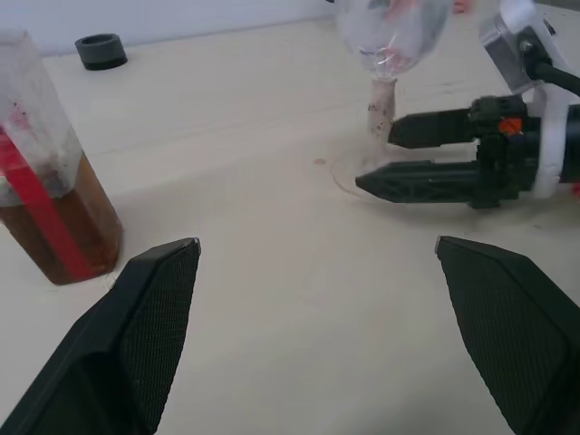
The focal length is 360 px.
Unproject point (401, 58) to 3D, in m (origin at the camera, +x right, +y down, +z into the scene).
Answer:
(0.065, -0.094, 0.206)

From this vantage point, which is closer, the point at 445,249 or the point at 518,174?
the point at 445,249

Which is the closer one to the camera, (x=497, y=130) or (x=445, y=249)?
(x=445, y=249)

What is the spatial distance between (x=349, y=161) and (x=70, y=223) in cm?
21.1

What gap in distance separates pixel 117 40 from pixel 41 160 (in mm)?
455

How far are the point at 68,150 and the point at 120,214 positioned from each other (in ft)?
0.278

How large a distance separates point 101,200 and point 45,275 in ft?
0.209

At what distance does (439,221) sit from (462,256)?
16.4 centimetres

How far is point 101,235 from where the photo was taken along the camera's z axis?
214 millimetres

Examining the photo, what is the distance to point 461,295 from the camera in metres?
0.090

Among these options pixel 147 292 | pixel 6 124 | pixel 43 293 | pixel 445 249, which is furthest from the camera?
pixel 43 293

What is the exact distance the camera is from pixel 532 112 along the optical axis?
0.678ft

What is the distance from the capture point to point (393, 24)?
197mm

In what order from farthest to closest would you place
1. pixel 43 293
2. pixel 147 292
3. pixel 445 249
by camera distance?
pixel 43 293 → pixel 445 249 → pixel 147 292

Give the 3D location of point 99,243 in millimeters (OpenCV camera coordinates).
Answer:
(-115, 15, 213)

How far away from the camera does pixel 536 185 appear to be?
213 mm

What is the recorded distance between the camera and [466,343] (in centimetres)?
8.7

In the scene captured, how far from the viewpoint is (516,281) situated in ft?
0.229

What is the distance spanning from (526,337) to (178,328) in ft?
0.237

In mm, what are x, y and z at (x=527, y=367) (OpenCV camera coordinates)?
(44, 28, 66)

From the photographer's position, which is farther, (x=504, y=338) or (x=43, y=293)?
(x=43, y=293)

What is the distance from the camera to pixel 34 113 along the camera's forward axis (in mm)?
170

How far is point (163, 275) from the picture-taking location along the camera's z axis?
0.246 feet
